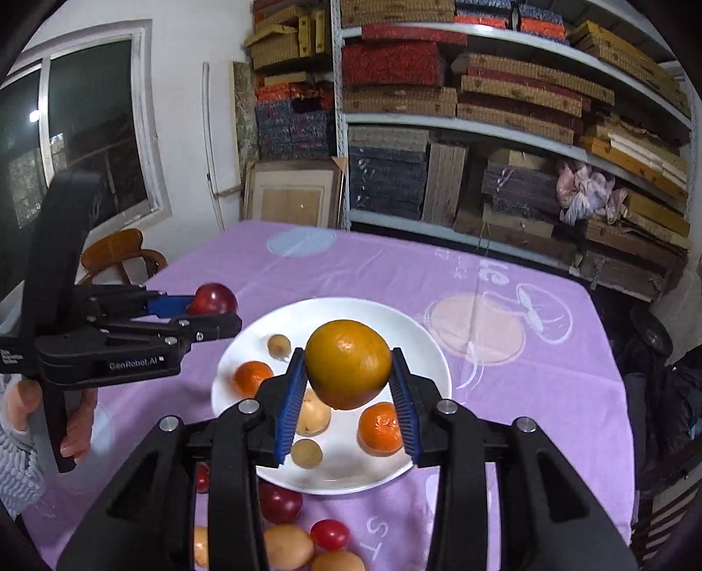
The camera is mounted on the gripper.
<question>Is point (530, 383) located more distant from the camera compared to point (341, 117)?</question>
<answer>nope</answer>
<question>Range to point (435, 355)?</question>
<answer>The estimated depth of point (435, 355) from the camera is 0.29 m.</answer>
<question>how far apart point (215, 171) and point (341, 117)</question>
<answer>As the crow flies, point (215, 171) to point (341, 117) is 0.77 m.</answer>
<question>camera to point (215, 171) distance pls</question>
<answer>The picture puts point (215, 171) at a depth of 1.32 m.</answer>
